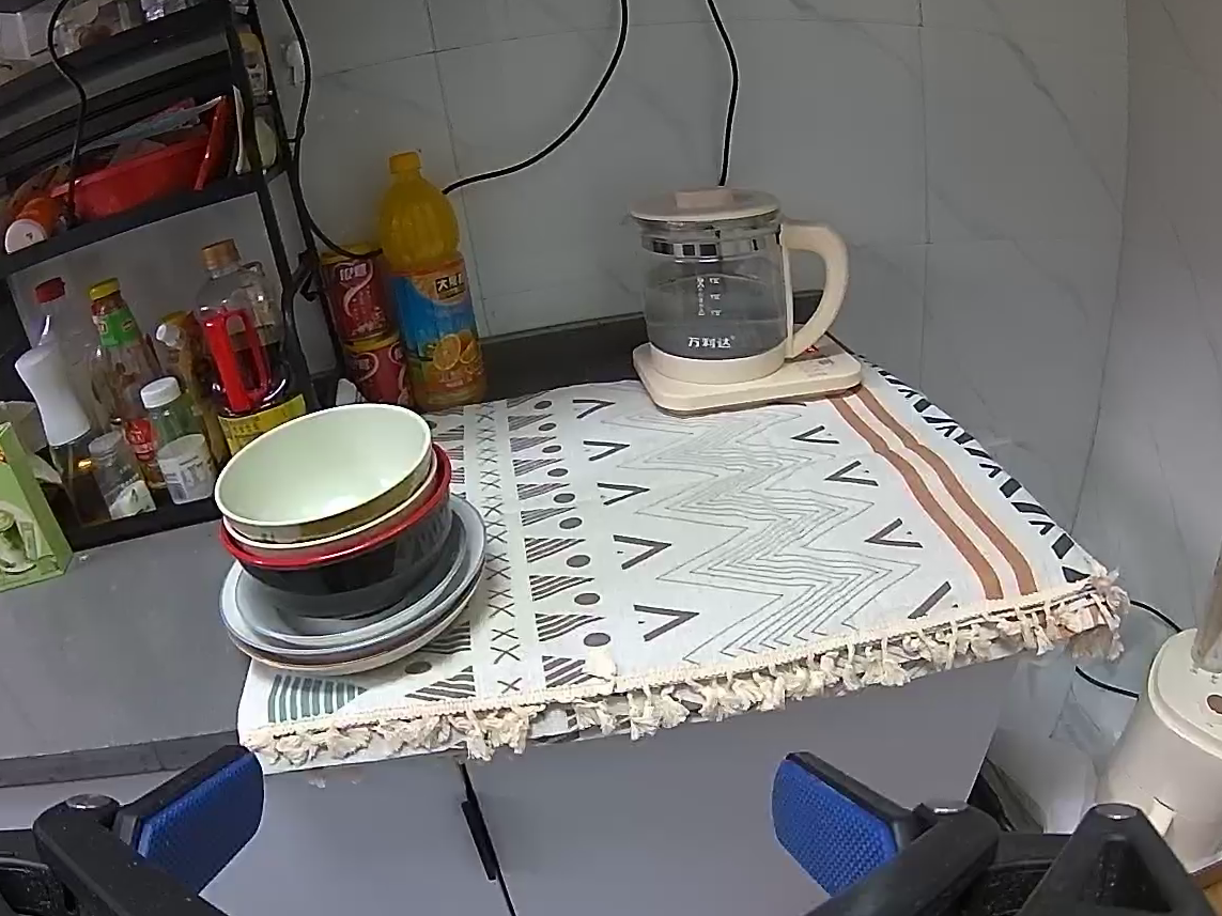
To look directly at the orange juice bottle @ x=417, y=221, should a person sharing the camera's viewpoint turn left or right?
left
Suppose the orange juice bottle @ x=417, y=221 gets nudged to the right in the picture; would it end up more centred?
yes
